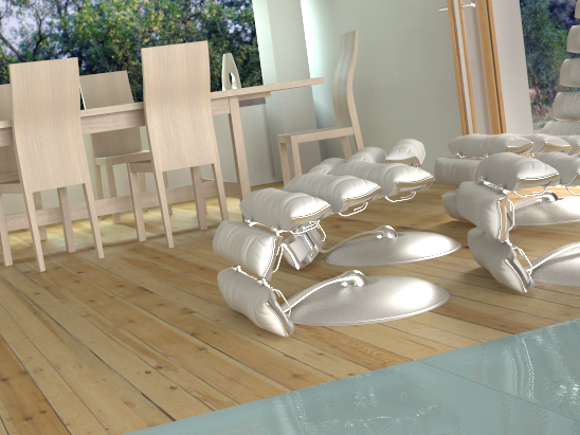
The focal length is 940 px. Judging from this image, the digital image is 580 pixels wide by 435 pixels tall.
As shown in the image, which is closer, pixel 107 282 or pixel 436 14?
pixel 107 282

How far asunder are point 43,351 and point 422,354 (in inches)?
47.3

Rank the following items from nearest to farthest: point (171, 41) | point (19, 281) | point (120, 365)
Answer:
point (120, 365) → point (19, 281) → point (171, 41)

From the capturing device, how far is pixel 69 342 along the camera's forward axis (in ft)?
9.76

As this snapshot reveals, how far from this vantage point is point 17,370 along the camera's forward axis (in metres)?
2.70

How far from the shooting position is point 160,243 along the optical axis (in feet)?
16.2

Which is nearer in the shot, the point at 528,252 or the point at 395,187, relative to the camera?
the point at 395,187

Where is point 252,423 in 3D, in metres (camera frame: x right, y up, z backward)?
(-0.08, -0.44, -2.04)

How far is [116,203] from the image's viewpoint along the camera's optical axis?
17.8 ft

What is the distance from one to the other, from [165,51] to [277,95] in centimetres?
256

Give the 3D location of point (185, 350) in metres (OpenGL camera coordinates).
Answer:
(-0.30, -0.38, -2.70)

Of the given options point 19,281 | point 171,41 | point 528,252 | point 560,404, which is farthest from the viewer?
point 171,41

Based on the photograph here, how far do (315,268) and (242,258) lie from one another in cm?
101

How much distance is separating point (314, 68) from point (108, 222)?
7.26 ft

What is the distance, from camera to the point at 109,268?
435 centimetres

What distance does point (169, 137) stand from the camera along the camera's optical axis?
4.75 metres

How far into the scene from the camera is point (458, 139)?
14.3 feet

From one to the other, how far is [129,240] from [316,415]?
10.9ft

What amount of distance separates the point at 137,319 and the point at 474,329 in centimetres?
119

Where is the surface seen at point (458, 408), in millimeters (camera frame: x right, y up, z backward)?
(345, -393, -1997)

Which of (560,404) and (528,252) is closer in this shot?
(560,404)

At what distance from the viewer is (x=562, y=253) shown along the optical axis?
315 centimetres

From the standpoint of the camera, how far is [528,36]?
62.1 feet
